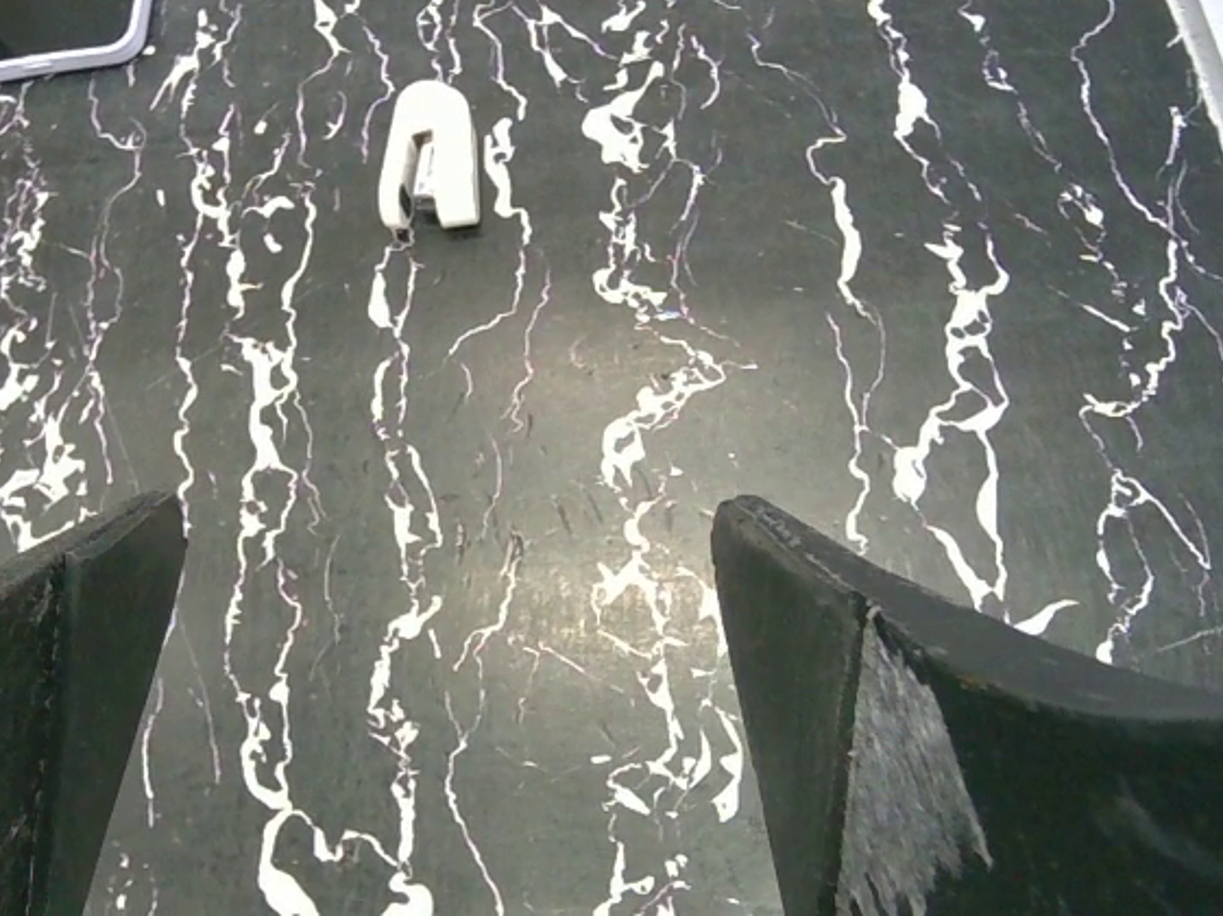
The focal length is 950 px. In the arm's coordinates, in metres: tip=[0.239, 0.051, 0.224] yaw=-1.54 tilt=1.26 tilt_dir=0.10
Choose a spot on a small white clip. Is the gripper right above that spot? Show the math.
Small white clip: pixel (430, 169)
Spot straight below the gripper: (590, 664)
Offset right in the picture ~ -0.057 m
Offset up in the picture ~ 0.206 m
Picture right, in the arm's axes = (cos(yaw), sin(yaw)) = (cos(-1.54), sin(-1.54)) = (0.031, -1.000)
Picture up, in the arm's axes = (-sin(yaw), cos(yaw)) = (1.000, 0.031)
Move = offset right * picture right + offset up * picture up = -0.057 * (0.031, -1.000) + 0.206 * (1.000, 0.031) = (0.204, 0.063) m
New position = tip + move = (0.239, 0.051) + (0.204, 0.063) = (0.443, 0.114) m
Distance to move = sqrt(0.204**2 + 0.063**2) = 0.214 m
Lined up (within 0.02 m)? 0.214 >= 0.02, so no
